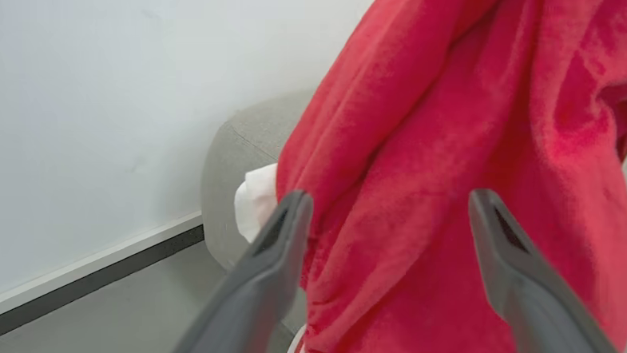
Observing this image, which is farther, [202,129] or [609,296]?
[202,129]

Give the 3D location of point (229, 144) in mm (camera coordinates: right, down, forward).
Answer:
(-114, -46, 569)

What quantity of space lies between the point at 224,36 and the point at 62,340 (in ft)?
1.779

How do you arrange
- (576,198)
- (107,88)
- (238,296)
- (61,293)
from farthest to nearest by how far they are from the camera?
(61,293)
(107,88)
(576,198)
(238,296)

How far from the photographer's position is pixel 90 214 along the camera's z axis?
2.160 ft

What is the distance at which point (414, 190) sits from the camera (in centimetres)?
12.5

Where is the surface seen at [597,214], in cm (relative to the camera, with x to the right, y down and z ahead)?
(8.2, 1.1, 10.0)

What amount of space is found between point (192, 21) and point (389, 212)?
1.938 feet

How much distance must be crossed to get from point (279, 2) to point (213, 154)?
315 mm

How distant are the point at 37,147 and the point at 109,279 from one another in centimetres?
26.8

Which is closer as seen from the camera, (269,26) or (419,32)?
(419,32)

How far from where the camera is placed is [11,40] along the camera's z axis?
494mm

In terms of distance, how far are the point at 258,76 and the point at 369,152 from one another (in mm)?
652

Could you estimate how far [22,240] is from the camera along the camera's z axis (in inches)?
23.95

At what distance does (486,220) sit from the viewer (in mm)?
87

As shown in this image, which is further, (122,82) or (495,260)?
(122,82)

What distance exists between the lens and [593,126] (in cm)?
10.3

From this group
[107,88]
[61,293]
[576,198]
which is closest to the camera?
[576,198]

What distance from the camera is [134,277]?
0.772m

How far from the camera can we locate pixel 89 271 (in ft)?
2.279

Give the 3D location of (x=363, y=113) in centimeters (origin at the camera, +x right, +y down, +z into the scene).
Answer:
(1.7, -2.1, 13.0)

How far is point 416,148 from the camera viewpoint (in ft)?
0.416
